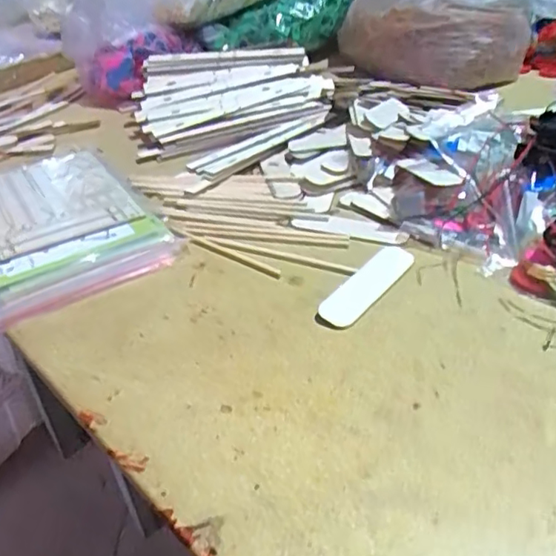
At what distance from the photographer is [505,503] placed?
29.4 cm

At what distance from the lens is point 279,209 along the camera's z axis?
547 mm

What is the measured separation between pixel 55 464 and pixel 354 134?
92.2 cm

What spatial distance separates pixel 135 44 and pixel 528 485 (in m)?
0.681

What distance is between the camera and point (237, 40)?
0.819 m

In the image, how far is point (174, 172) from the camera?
0.618 metres

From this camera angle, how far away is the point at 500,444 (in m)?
0.320

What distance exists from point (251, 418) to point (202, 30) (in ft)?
1.964

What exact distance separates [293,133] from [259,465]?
44.9 centimetres

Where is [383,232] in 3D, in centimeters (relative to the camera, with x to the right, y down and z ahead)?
(9.1, -3.9, 50.4)

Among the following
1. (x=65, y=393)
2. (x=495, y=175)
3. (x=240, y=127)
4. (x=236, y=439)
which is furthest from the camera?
(x=240, y=127)

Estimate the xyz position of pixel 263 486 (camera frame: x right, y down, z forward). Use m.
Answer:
(-0.008, 0.111, 0.311)

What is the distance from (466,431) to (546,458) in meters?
0.042

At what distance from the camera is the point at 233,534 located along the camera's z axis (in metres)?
0.289

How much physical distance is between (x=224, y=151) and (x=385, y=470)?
0.424m

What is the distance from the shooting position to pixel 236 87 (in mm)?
723

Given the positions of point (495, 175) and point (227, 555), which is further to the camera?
point (495, 175)

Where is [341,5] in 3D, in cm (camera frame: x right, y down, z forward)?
(9.2, -39.7, 85.7)

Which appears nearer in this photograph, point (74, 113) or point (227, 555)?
point (227, 555)

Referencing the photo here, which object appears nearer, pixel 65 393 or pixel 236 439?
pixel 236 439

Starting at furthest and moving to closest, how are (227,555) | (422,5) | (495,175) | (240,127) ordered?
(422,5) → (240,127) → (495,175) → (227,555)

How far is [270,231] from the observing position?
20.49 inches

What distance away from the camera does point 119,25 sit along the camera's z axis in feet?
2.518
